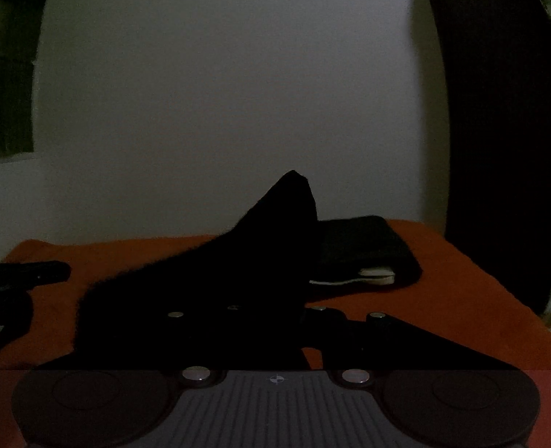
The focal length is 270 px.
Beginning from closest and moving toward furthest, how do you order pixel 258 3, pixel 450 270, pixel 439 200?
pixel 450 270
pixel 258 3
pixel 439 200

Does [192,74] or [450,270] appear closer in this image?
[450,270]

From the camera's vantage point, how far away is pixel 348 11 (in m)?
0.76

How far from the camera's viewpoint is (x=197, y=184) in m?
0.94

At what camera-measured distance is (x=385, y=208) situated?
98.0 centimetres

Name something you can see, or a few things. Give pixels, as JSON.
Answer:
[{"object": "black garment", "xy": [237, 274]}]

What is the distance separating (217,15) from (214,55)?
0.585ft

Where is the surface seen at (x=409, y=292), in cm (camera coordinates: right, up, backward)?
(25.0, -12.6, -45.0)

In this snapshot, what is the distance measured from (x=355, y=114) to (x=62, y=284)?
1054 mm

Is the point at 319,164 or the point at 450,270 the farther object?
the point at 319,164

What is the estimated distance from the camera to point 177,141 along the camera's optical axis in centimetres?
89.5

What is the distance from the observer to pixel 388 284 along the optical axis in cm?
48.3

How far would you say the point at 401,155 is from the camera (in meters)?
0.93

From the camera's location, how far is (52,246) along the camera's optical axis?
29.65 inches

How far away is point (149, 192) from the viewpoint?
933mm

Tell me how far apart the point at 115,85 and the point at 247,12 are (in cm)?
57.0

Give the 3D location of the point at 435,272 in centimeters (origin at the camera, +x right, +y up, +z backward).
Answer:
(34.0, -10.1, -49.6)

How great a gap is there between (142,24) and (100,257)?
884 millimetres
